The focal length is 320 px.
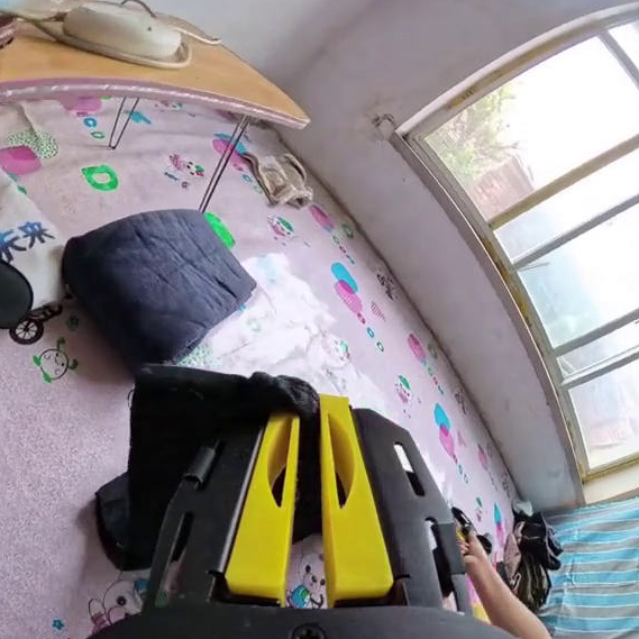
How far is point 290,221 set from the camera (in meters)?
1.096

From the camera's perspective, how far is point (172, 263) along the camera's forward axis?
451 mm

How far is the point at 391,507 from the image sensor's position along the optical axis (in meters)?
0.070

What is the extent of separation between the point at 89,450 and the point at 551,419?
196.6 cm

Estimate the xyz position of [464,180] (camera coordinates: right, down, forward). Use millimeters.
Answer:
(714, -723, 1455)

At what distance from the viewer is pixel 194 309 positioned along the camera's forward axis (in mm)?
441

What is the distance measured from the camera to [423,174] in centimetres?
133.7

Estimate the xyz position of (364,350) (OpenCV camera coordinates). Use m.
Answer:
(0.141, 0.095, 0.988)

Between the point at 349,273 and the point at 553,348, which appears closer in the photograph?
the point at 349,273

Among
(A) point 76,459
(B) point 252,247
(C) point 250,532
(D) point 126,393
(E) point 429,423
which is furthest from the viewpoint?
(E) point 429,423

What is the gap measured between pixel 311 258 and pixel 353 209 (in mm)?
626

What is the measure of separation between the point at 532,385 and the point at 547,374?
10.1cm

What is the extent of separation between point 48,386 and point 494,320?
5.382 feet

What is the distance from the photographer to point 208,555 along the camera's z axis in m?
0.053

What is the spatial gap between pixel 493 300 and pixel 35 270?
5.268 ft

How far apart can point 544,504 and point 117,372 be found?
2.454 metres

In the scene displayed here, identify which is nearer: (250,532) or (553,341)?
(250,532)

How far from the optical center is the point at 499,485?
1.400 meters

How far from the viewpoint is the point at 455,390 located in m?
1.477

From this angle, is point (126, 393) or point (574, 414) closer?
point (126, 393)

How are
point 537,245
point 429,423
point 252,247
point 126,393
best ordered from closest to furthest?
1. point 126,393
2. point 252,247
3. point 429,423
4. point 537,245

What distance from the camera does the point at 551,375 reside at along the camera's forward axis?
153.5cm

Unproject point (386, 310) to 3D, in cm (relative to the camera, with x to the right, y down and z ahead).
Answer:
(27.6, -4.3, 129.9)
